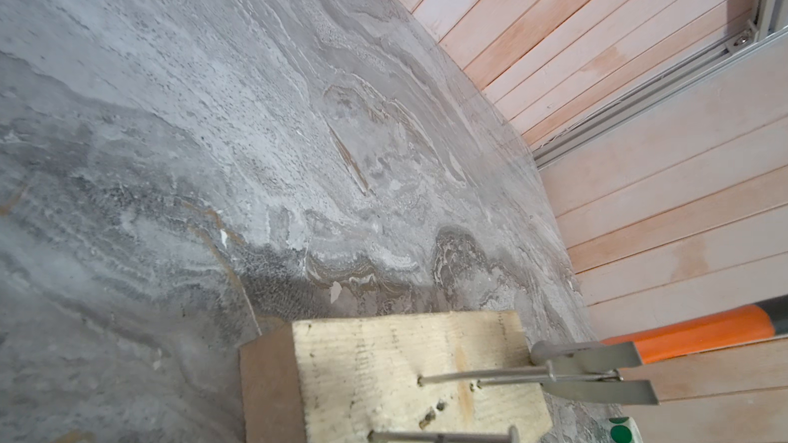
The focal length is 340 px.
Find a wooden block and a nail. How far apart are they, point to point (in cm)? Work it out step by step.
Wooden block: pixel (328, 374), depth ≈ 11.1 cm
Nail: pixel (508, 439), depth ≈ 10.4 cm
Gap in the image plane ≈ 5.9 cm
Depth gap = 11.1 - 10.4 = 0.7 cm
Total distance = √(gap in the image plane² + depth gap²) = √(5.9² + 0.7²) = 5.9 cm
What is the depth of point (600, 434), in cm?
42.5
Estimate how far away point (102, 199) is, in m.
0.115
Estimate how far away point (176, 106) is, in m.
0.147
